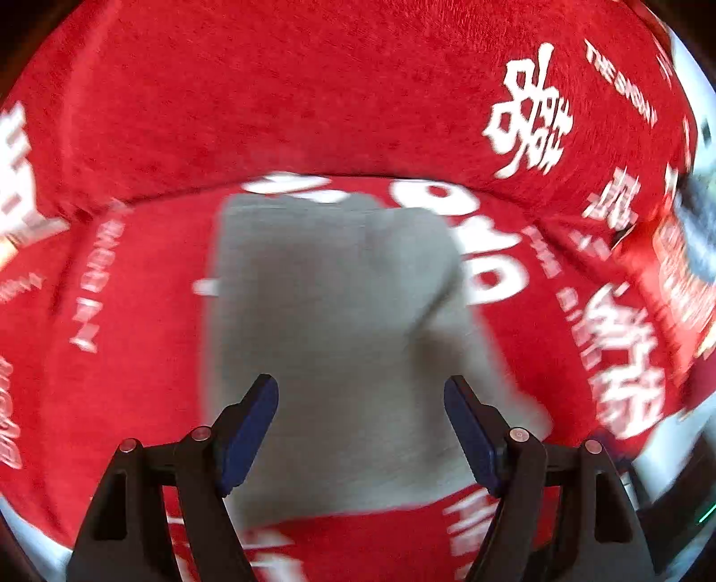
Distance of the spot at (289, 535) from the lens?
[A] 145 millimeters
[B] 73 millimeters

[A]

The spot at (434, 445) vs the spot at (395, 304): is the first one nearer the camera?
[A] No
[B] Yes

[B]

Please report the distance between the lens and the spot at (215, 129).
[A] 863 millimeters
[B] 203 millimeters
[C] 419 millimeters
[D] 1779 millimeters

[B]

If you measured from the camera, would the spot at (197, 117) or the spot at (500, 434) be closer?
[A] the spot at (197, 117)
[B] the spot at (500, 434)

[B]

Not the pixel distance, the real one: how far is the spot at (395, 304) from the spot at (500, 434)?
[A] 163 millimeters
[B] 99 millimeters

[A]

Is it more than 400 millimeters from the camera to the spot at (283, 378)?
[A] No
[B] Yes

[A]

